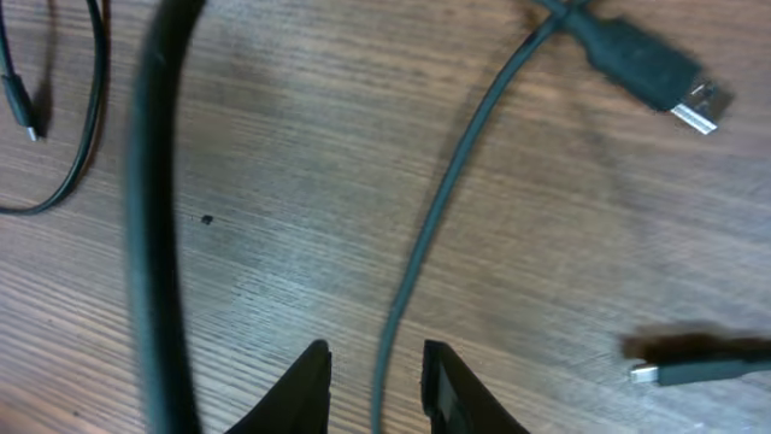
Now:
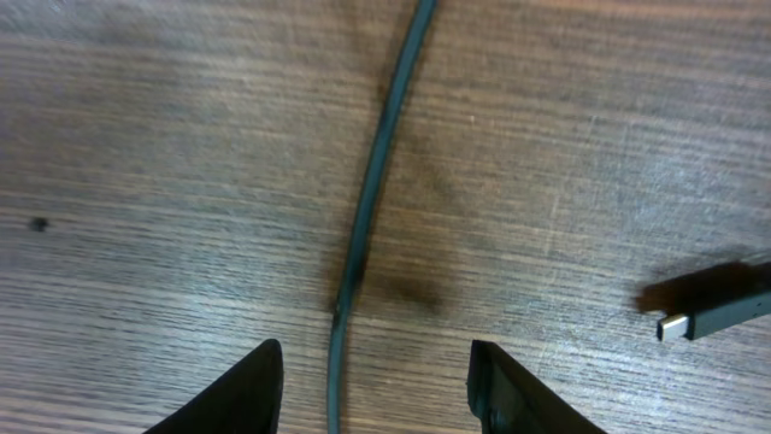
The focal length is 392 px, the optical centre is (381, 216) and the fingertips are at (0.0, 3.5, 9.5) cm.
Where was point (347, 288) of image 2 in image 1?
[402, 296]
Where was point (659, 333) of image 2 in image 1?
[632, 375]
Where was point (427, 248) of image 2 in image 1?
[460, 280]
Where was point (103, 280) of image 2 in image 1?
[239, 262]
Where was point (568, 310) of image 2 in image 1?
[564, 344]
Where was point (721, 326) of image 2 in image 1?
[683, 380]
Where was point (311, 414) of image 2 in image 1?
[362, 382]
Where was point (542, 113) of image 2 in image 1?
[558, 199]
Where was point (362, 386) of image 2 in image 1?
[400, 369]
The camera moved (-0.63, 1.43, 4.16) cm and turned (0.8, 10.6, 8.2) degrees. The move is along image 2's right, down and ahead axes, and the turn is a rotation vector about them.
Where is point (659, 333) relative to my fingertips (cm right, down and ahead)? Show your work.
Match in image 1: (632, 375)
Lens distortion: small
Corrected for the turn = (632, 375) rotated by (-0.8, -10.6, -8.2) degrees = (559, 337)
Shift in x = 559 - 659 = -100 px
Pixels from centre = 559 - 381 = 178 px
Depth = (focal length * move right - pixels from centre * move ahead) / shift = (392 * (-0.63) - 178 * 4.16) / (-100) = (-246.96 - 740.48) / (-100) = -987.44 / (-100) = 9.9 cm
Right of the camera = (x - centre x) * depth / focal length = (659 - 381) * 9.9 / 392 = 7.0 cm
Down from the camera = (y - centre y) * depth / focal length = (333 - 216) * 9.9 / 392 = 3.0 cm
Offset = (right, down, depth) - fingertips = (7.0, 3.0, 9.9) - (0.0, 3.5, 9.5) = (7.0, -0.5, 0.4) cm
Between the fingers? no
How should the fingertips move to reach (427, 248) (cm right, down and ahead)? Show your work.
Match in image 1: (460, 280)
Lens distortion: small
Corrected for the turn = (460, 280) rotated by (-0.8, -10.6, -8.2) degrees = (395, 278)
Shift in x = 395 - 427 = -32 px
Pixels from centre = 395 - 381 = 14 px
Depth = (focal length * move right - pixels from centre * move ahead) / shift = (392 * (-0.63) - 14 * 4.16) / (-32) = (-246.96 - 58.24) / (-32) = -305.2 / (-32) = 9.5 cm
Right of the camera = (x - centre x) * depth / focal length = (427 - 381) * 9.5 / 392 = 1.1 cm
Down from the camera = (y - centre y) * depth / focal length = (248 - 216) * 9.5 / 392 = 0.8 cm
Offset = (right, down, depth) - fingertips = (1.1, 0.8, 9.5) - (0.0, 3.5, 9.5) = (1.1, -2.7, 0.0) cm
Between the fingers? no
